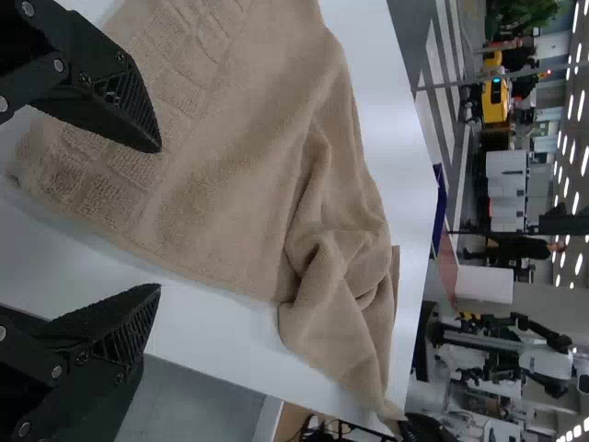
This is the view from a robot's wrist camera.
camera depth of the towel at <221, 184>	0.27 m.
more distant of the spot at <567, 161> / the spot at <277, 368>	The spot at <567, 161>.
the spot at <485, 87> z distance from camera	6.45 m.
